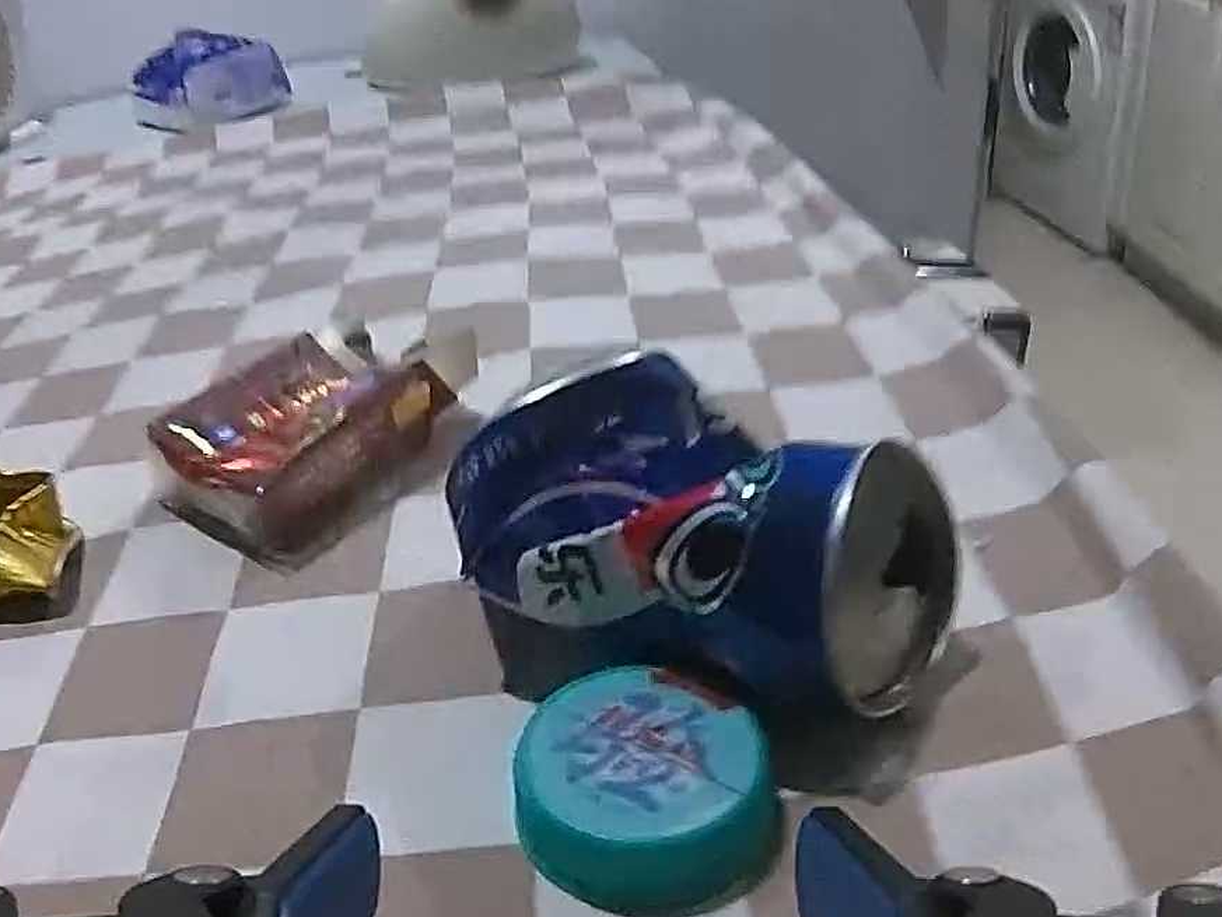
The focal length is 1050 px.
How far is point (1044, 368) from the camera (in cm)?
199.0
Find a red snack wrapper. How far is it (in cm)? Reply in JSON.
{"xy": [298, 447], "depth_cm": 27.0}
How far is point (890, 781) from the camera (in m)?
0.205
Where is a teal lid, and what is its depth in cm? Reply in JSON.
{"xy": [644, 786], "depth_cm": 18.6}
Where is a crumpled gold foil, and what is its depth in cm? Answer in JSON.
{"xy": [0, 534], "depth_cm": 25.4}
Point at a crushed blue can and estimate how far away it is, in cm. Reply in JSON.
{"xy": [704, 545], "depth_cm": 19.3}
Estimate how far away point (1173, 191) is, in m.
2.117
